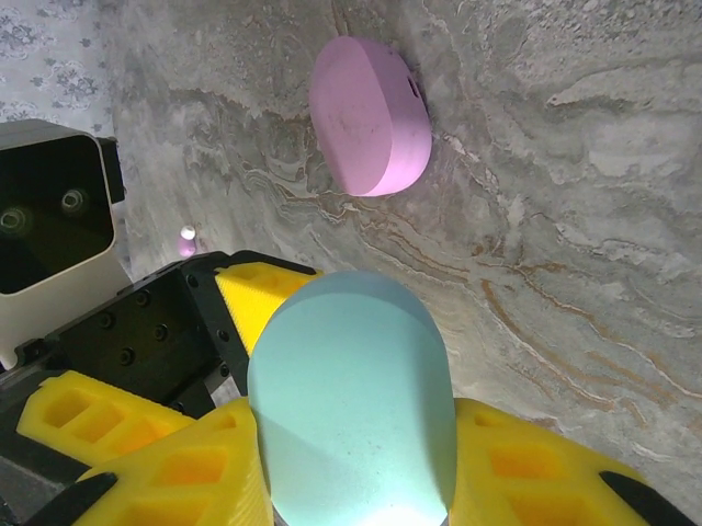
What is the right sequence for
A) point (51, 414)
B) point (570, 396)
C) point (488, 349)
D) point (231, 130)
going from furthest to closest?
point (231, 130) → point (488, 349) → point (570, 396) → point (51, 414)

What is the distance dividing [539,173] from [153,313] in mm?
145

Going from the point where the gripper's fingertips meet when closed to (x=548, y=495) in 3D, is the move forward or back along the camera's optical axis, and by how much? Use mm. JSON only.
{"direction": "back", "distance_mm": 35}

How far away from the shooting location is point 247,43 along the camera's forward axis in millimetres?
256

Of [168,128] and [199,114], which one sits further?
[168,128]

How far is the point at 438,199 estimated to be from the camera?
159mm

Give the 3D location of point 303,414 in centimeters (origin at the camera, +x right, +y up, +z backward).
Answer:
(-0.9, -2.8, -8.0)

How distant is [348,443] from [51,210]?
112 mm

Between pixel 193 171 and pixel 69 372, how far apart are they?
277 mm

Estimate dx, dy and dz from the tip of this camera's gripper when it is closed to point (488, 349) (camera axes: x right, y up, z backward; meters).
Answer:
(0.047, 0.005, -0.058)

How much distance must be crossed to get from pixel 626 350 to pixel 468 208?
0.064 meters

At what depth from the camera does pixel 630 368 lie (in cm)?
11.6

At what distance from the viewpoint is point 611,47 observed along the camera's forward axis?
0.107 metres

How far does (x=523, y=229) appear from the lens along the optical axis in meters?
0.134

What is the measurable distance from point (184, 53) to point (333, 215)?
229 millimetres

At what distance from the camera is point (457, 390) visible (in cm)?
16.6

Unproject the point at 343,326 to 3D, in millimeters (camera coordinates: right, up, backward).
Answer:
(-2, -11, -78)

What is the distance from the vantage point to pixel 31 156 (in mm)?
118

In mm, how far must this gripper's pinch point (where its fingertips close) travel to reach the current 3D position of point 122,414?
59

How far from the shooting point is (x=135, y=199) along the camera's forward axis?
0.557 metres

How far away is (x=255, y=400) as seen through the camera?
82 millimetres

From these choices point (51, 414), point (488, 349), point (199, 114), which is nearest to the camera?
point (51, 414)

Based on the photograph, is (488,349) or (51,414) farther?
(488,349)

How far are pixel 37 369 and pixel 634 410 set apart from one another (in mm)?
179

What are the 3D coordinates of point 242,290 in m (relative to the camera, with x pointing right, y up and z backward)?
(-0.041, -0.010, -0.161)

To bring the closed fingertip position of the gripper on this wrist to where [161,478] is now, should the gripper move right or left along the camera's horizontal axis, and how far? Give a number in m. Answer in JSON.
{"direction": "left", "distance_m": 0.030}

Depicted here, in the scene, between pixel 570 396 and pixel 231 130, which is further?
pixel 231 130
